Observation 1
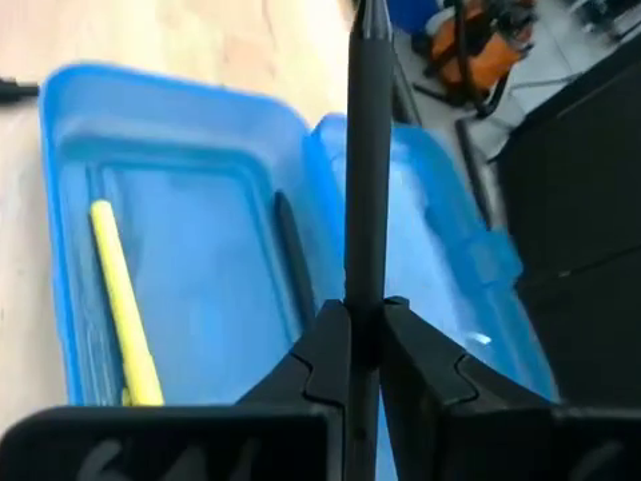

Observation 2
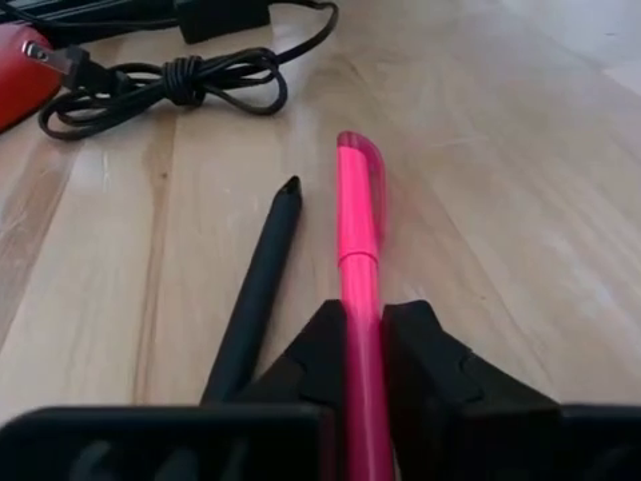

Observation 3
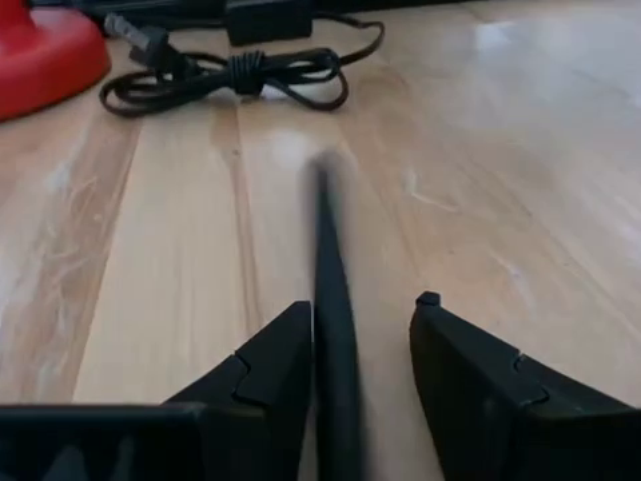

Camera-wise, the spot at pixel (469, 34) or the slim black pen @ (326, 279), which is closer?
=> I'd say the slim black pen @ (326, 279).
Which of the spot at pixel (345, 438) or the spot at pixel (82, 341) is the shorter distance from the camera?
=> The spot at pixel (345, 438) is nearer the lens.
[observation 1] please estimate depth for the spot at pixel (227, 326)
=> I'd estimate 216 mm.
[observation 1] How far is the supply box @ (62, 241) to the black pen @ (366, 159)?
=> It comes to 152 mm.
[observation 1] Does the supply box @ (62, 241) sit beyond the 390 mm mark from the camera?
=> No
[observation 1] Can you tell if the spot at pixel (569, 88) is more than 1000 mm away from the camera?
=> Yes
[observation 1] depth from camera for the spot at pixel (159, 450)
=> Approximately 36 mm.
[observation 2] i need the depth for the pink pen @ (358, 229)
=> It's 115 mm away.
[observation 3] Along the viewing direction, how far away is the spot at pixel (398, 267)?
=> Around 129 mm.
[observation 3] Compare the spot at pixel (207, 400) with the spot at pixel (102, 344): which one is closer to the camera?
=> The spot at pixel (207, 400) is nearer the lens.
